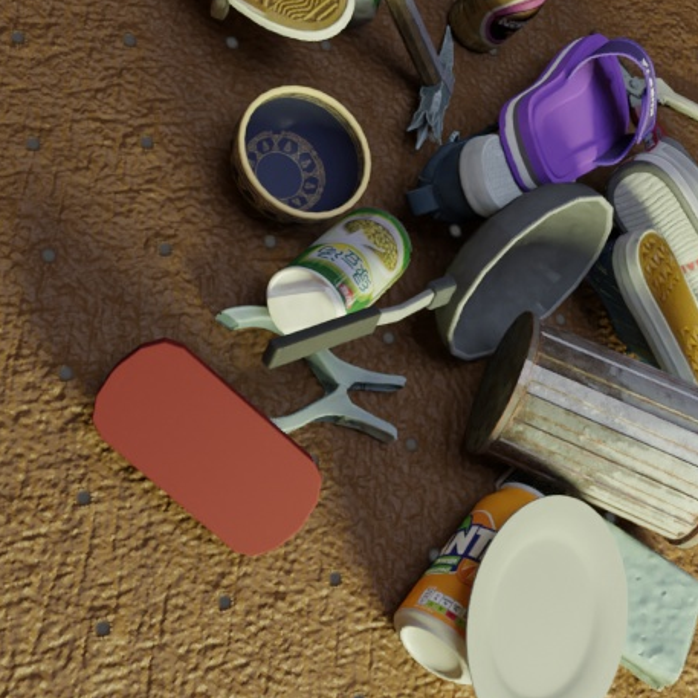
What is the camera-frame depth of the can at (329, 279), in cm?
108.8
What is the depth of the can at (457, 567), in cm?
106.6
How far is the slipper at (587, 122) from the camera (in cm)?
123.7
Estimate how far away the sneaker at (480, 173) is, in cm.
122.0
